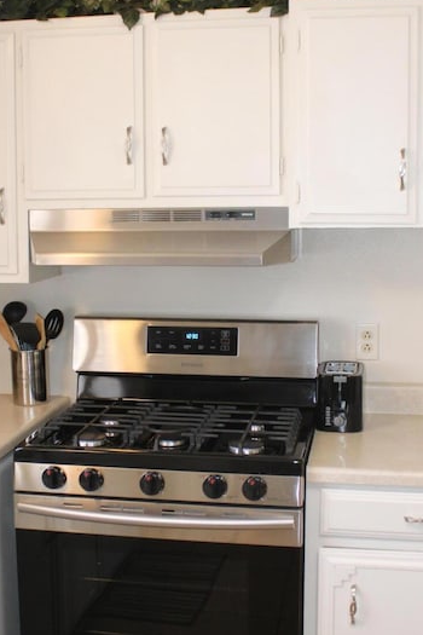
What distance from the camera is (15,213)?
2934 millimetres

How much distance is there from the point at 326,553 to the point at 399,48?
144cm

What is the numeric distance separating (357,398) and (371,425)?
0.48ft

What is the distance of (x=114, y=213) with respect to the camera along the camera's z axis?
287cm

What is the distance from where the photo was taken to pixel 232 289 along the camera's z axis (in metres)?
3.19

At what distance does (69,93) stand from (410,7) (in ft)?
3.42

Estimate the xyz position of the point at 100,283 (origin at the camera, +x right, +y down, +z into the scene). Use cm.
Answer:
(-39, -12, 327)

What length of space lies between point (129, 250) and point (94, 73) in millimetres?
557

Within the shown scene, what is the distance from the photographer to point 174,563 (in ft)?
8.45

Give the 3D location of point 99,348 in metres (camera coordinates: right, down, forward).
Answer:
(-0.39, 0.11, 3.23)

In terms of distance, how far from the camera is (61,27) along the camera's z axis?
2.82 m

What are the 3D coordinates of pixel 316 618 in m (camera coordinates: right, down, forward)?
(0.29, 0.85, 2.64)

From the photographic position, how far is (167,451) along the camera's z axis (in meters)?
2.59

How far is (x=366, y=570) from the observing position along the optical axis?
2602 mm

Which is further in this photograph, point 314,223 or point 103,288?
point 103,288

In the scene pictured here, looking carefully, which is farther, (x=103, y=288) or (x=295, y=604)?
(x=103, y=288)

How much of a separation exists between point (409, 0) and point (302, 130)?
0.46 meters

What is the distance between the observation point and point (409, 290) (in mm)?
3107

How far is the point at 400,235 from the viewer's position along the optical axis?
10.2 feet

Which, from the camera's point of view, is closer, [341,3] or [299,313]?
[341,3]

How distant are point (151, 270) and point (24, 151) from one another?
627 millimetres
